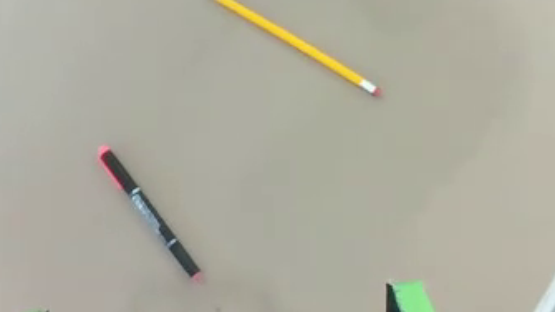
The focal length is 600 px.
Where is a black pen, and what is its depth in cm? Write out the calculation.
Position in the image: (108, 158)
Endpoints: (99, 148), (201, 281)
Span in pixels = √((201 - 99)² + (281 - 148)²) = 168 px
Actual span ≈ 14.0 cm
Distance from the camera = focal length × actual span / span in pixels = 600 × 14.0 / 168 = 50.0 cm
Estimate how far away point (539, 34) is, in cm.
51.6
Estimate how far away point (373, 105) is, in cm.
50.9
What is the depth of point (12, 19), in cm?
54.9
